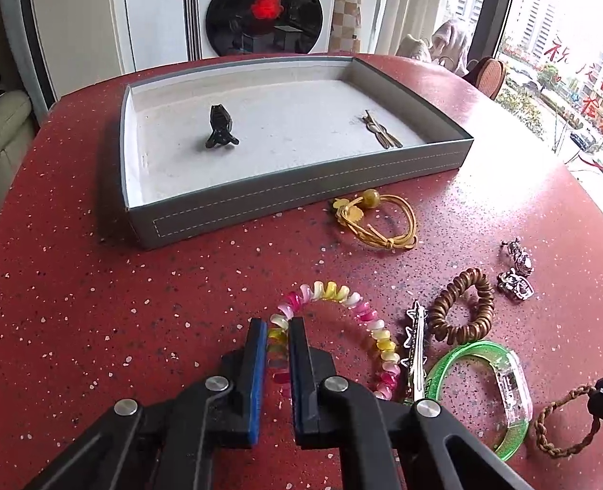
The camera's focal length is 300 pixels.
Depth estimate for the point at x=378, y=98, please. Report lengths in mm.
About 340 millimetres
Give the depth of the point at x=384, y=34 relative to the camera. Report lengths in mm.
About 1068 millimetres
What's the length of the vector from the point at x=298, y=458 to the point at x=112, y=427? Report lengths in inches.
About 3.7 inches
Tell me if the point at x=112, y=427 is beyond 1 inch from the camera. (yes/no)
Yes
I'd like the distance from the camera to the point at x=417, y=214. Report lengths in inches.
About 8.8 inches
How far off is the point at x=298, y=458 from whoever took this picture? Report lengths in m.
About 0.112 metres
